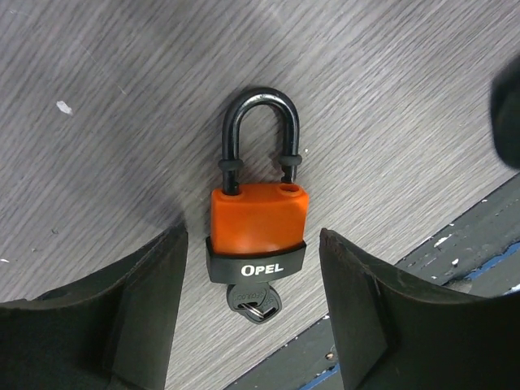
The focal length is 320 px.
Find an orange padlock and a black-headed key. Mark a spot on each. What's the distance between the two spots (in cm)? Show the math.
Orange padlock: pixel (258, 218), depth ≈ 13.6 cm
Black-headed key: pixel (255, 302), depth ≈ 17.2 cm
Difference in the image plane ≈ 4.8 cm
Depth difference = 17.2 - 13.6 = 3.6 cm
Distance = √(difference in the image plane² + depth difference²) = √(4.8² + 3.6²) = 6.0 cm
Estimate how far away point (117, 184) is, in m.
0.134
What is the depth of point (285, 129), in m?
0.133
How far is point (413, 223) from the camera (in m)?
0.185
